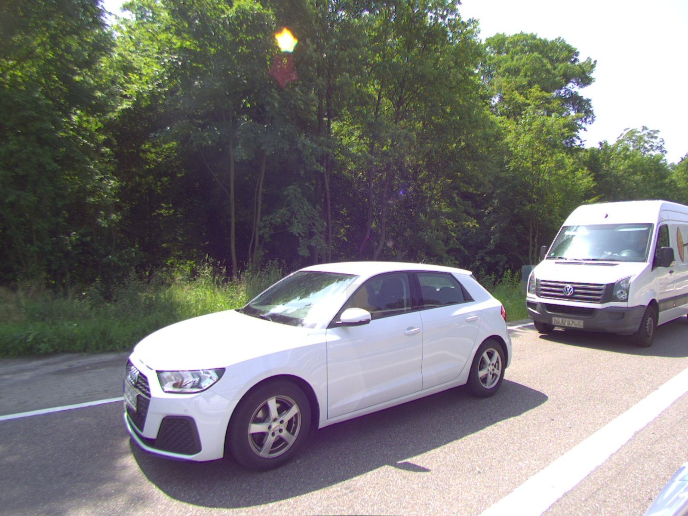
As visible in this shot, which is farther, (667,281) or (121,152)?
(121,152)

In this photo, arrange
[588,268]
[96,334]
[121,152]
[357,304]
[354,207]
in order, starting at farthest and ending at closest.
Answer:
[354,207], [121,152], [588,268], [96,334], [357,304]

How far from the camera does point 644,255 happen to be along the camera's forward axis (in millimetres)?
7191

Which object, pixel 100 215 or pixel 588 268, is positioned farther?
pixel 100 215

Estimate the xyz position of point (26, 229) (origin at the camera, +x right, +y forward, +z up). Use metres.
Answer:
(-7.52, 10.31, 0.65)

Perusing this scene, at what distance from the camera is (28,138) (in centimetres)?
927

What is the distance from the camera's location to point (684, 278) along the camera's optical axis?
810cm

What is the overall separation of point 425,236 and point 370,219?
482 cm

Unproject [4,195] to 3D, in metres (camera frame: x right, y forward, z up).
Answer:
(-7.27, 9.32, 1.28)

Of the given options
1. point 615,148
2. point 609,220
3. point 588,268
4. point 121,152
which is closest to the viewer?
point 588,268

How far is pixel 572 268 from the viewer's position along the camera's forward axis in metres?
7.51

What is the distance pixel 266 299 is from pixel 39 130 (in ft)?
27.3

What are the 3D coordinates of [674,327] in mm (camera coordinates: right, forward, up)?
(6897, 8742, -1388)

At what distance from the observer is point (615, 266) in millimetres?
7097

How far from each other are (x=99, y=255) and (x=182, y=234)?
3.51m

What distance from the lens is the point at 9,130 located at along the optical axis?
9408 millimetres

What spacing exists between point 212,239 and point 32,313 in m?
13.5

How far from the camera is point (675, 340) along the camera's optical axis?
737 cm

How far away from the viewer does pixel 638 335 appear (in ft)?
22.8

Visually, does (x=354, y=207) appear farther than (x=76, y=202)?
Yes

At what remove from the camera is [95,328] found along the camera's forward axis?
6.80 m

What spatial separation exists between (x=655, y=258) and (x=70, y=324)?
33.8ft

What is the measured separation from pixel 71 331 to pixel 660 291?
9.74 meters
